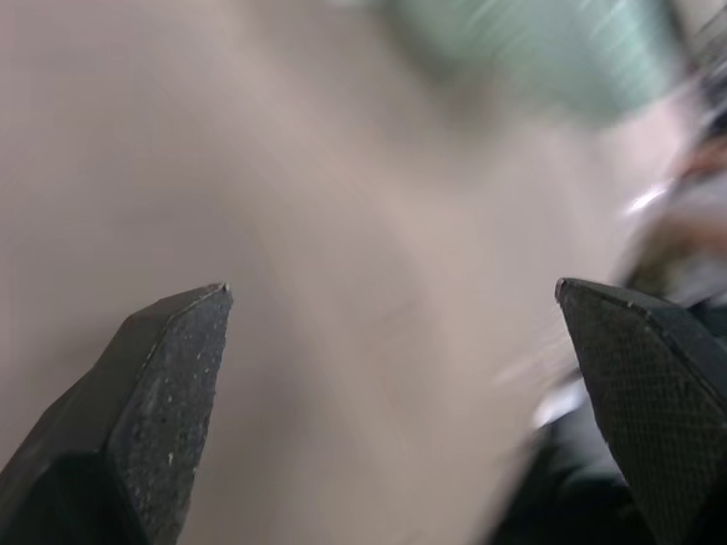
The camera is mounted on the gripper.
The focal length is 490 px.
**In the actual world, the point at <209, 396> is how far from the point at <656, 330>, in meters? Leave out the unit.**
0.075

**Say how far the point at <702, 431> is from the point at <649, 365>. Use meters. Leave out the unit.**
0.012

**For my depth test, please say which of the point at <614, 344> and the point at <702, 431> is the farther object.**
point at <614, 344>

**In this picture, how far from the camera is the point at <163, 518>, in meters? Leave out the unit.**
0.068

